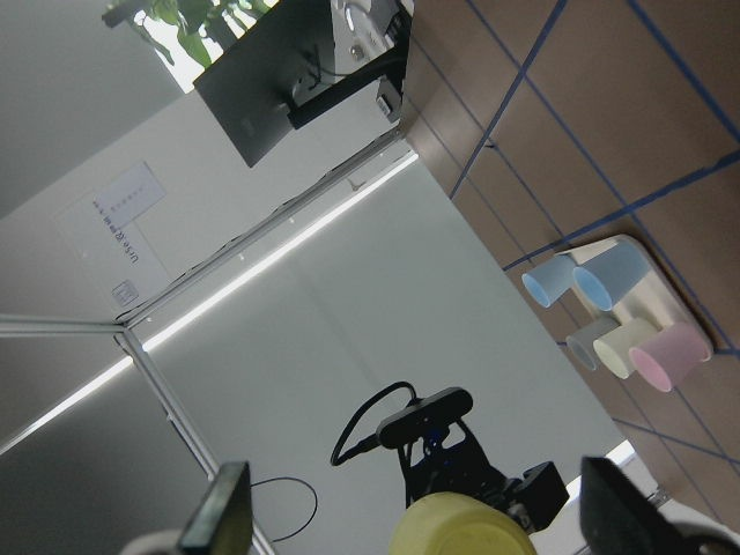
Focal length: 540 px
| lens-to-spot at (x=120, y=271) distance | 2.5 meters |
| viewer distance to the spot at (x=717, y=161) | 0.5 meters |
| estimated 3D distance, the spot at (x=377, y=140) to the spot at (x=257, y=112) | 0.4 meters |
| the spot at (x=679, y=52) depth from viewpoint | 0.5 meters |
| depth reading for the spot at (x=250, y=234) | 1.4 meters |
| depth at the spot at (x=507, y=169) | 1.0 meters |
